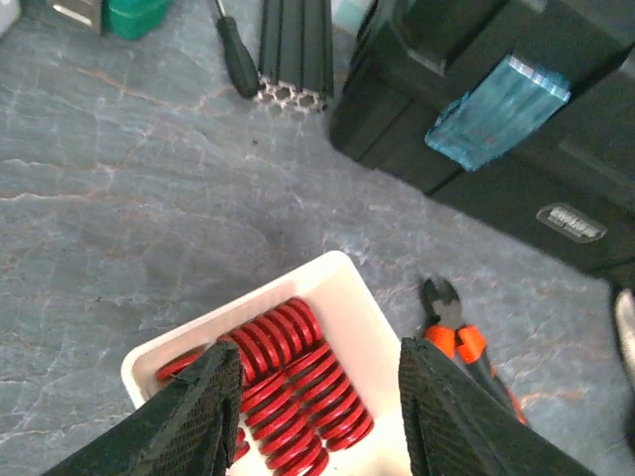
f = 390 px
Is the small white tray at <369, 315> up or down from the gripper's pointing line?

down

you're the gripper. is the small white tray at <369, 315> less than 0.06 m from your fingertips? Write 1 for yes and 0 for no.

0

